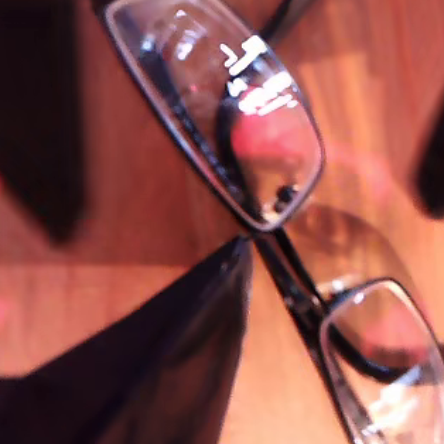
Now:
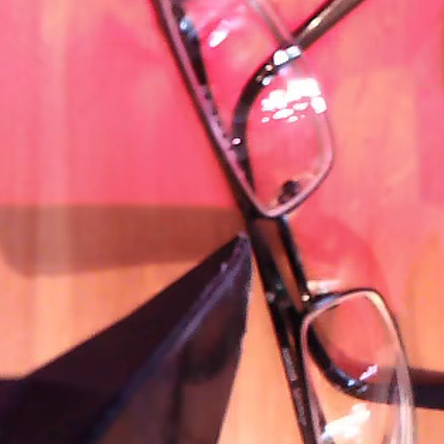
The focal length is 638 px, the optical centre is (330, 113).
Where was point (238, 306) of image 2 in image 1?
on the gripper
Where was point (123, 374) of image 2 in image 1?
on the gripper
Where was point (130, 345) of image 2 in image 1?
on the gripper
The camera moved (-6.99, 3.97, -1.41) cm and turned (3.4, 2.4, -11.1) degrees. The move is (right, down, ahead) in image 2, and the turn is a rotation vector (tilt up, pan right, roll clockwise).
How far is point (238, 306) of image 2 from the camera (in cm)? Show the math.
Same point in image 1: it moves with the camera, so can't triangulate
Depth by eye: about 11.9 cm
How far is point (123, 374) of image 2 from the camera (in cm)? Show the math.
Same point in image 1: it moves with the camera, so can't triangulate
Depth by eye: about 8.1 cm
